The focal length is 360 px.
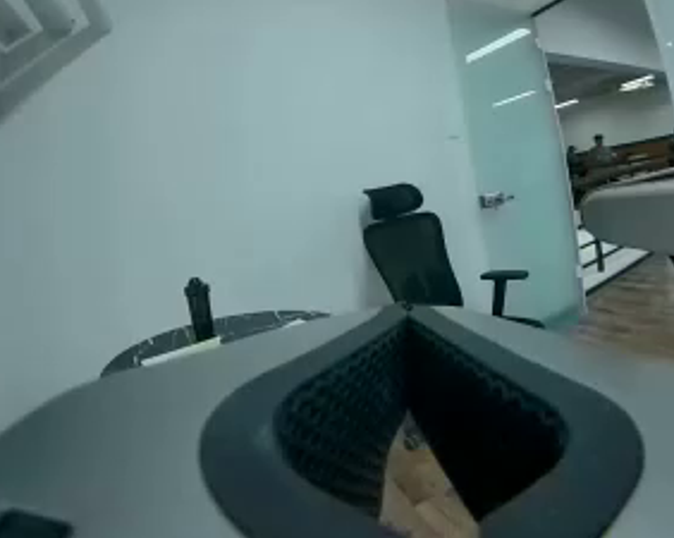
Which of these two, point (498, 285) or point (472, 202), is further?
point (472, 202)

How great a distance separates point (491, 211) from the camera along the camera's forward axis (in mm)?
2101

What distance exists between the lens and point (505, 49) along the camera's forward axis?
1.971 m

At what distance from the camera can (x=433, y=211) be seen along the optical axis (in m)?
2.035

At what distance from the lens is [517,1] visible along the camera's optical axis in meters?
1.950

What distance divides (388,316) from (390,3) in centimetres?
226.3

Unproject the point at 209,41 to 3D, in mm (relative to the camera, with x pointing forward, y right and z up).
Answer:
(1543, -690, 1064)

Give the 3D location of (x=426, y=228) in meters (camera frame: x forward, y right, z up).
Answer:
(1.889, 0.470, 0.202)

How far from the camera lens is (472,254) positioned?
7.061 feet

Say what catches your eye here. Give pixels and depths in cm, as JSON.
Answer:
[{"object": "black office chair", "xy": [419, 252], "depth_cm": 183.2}]

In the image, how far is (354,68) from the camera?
5.754ft

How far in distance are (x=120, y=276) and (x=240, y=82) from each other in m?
1.081

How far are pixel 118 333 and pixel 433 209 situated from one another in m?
1.747

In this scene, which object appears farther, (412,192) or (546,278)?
(546,278)

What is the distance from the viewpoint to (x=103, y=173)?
1.564 metres

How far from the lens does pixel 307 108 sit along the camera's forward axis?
5.699 feet

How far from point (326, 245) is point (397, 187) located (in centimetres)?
47.5
